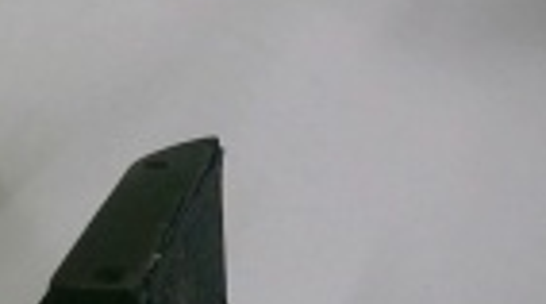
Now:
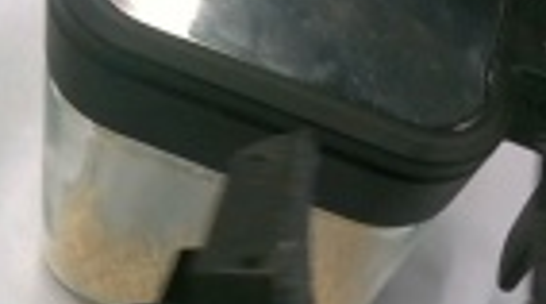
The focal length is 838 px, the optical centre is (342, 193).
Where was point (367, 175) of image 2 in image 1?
moved
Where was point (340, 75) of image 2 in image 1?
moved
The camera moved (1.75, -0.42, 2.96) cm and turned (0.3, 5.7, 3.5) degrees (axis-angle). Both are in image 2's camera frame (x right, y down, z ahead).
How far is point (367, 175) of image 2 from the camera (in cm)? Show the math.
Same point in image 1: it moved, so can't triangulate
Estimated depth ≈ 12.4 cm
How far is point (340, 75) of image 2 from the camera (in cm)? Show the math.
Same point in image 1: it moved, so can't triangulate
Estimated depth ≈ 12.3 cm
